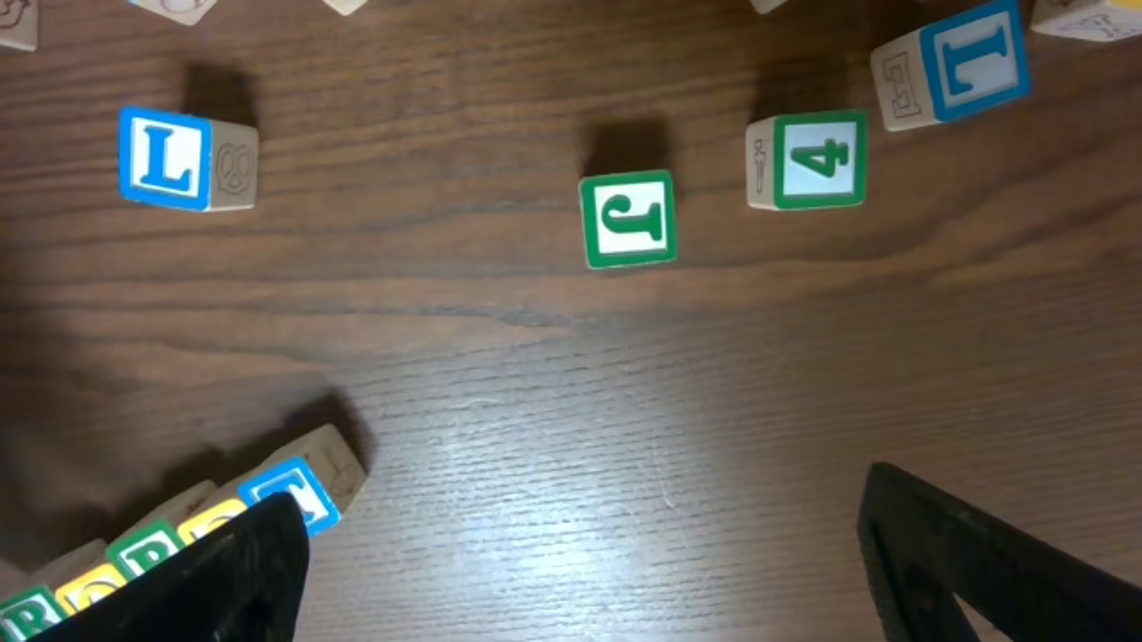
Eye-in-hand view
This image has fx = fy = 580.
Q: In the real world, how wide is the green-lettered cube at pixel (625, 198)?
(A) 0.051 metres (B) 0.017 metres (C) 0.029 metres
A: (C)
